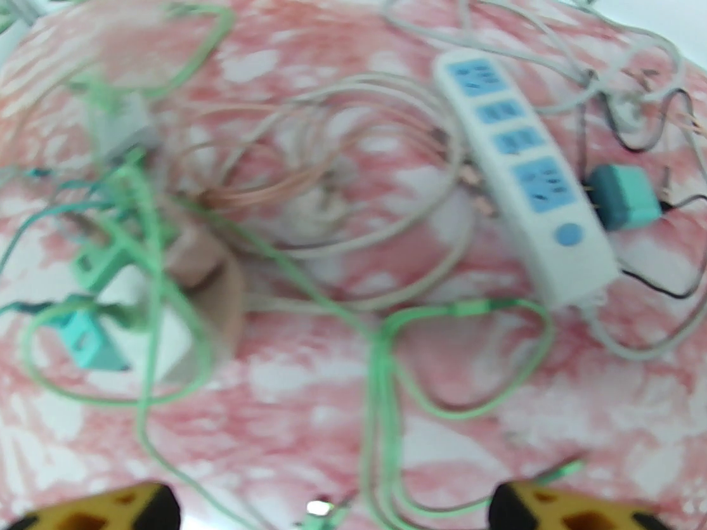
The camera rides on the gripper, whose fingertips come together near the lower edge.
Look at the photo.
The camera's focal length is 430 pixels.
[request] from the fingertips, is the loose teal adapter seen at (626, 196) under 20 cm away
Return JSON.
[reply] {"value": false}
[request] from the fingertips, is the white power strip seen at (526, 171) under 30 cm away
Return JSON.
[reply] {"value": true}
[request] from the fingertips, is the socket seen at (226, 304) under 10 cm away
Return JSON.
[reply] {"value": false}
